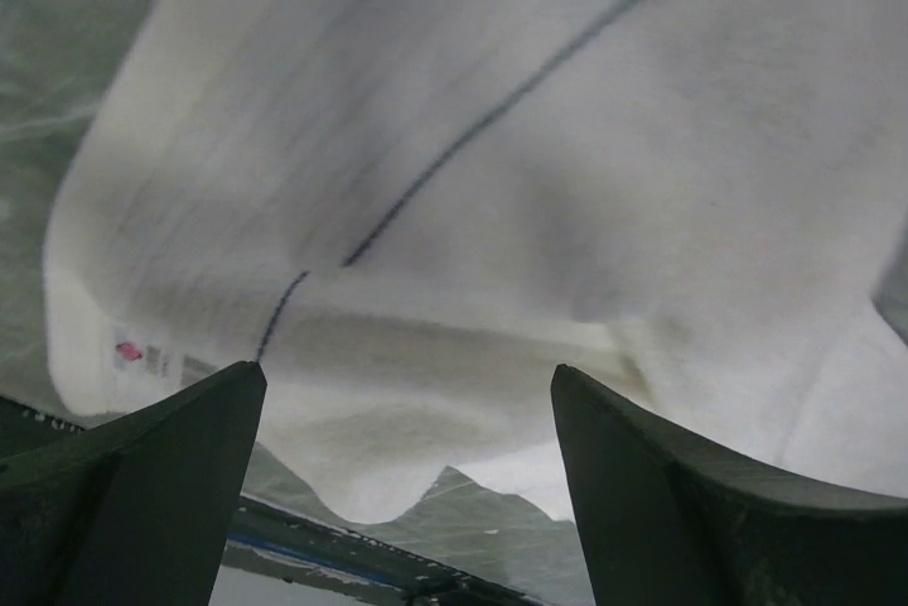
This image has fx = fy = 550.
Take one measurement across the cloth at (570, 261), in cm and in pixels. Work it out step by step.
Real size ≈ 28.3 cm
Opposite edges: (44, 261), (890, 261)
Size in pixels = 890 - 44 = 846 px
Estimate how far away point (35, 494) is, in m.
0.063
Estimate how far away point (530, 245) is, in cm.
17.3
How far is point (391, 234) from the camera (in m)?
0.167
